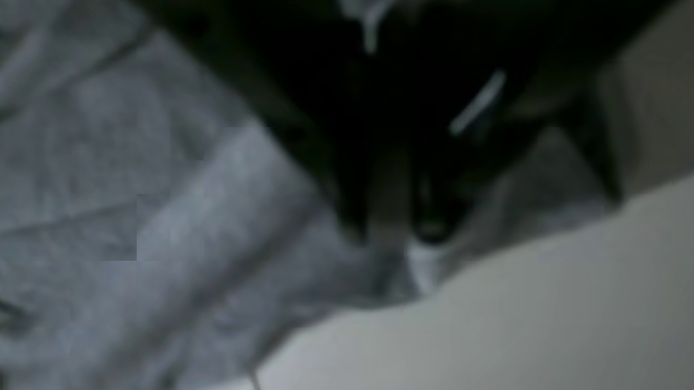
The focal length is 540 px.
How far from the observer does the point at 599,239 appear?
17.8 centimetres

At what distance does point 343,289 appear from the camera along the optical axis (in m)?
0.212

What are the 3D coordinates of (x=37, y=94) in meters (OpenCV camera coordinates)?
(-0.135, -0.045, 0.259)

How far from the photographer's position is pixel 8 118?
264 millimetres

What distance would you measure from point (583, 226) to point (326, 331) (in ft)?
0.361

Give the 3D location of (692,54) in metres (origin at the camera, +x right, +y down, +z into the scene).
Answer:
(0.109, -0.045, 0.162)

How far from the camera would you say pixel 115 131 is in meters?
0.249

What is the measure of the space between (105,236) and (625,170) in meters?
0.215

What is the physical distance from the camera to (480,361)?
0.654 feet

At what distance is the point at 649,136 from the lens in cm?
16.9

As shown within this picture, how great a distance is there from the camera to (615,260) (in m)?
0.177

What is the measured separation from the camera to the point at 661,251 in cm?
17.1

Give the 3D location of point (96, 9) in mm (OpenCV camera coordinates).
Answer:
(-107, -81, 247)

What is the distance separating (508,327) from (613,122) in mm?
82

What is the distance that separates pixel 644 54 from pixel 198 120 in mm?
179

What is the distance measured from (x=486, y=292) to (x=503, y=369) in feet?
0.091

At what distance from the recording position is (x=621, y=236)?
175 millimetres
